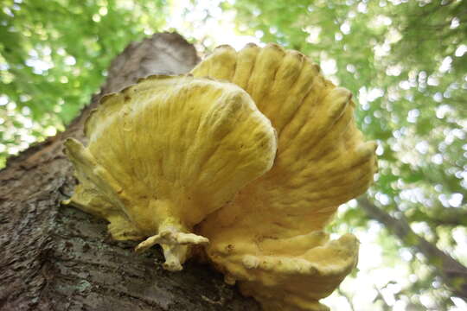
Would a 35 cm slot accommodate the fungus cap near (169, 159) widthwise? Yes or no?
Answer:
yes
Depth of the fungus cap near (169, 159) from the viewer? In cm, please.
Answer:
roughly 42 cm
